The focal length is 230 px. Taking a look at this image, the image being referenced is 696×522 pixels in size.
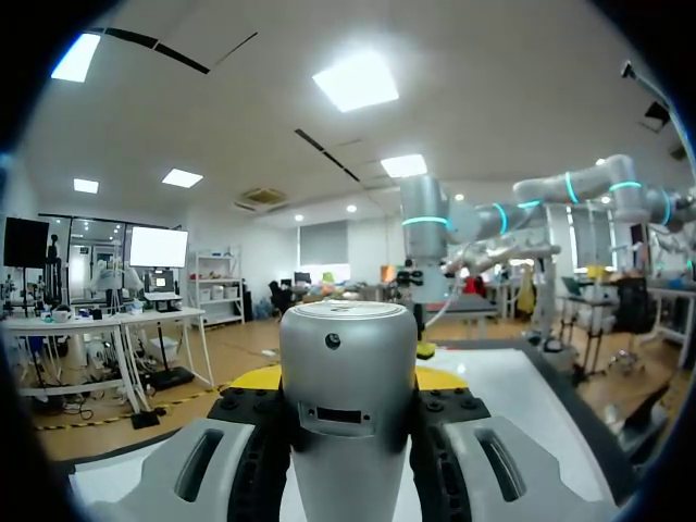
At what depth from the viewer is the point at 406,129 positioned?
227.4cm

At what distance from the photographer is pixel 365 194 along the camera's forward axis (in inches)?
165.12

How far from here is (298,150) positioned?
267.1cm

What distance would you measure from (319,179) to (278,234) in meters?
2.85

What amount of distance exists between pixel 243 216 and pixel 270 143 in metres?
3.20

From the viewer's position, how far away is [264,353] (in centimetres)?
276.0

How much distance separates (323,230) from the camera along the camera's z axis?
19.322ft

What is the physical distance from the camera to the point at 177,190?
10.283 feet

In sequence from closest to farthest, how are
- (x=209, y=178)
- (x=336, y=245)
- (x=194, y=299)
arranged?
(x=209, y=178) → (x=194, y=299) → (x=336, y=245)

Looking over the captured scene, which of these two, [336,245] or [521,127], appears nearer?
[521,127]

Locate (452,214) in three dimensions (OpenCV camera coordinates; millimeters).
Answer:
(230, -125, 487)

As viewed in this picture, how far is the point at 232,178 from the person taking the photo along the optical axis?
3184 millimetres

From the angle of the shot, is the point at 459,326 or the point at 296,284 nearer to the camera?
the point at 459,326

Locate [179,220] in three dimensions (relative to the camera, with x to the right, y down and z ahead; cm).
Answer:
(-387.9, -109.1, 401.4)

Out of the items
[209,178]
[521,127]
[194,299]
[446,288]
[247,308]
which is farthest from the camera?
[247,308]

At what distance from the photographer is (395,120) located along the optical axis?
2102 mm

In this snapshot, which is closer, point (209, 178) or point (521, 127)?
point (521, 127)

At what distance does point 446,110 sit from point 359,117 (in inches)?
36.78

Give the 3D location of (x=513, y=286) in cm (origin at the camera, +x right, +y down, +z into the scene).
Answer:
(337.5, 37.2, 399.1)

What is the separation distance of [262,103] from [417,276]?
2.25 m

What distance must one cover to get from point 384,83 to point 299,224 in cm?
482.8

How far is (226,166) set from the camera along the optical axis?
2.78m

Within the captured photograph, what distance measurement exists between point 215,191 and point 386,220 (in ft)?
12.56
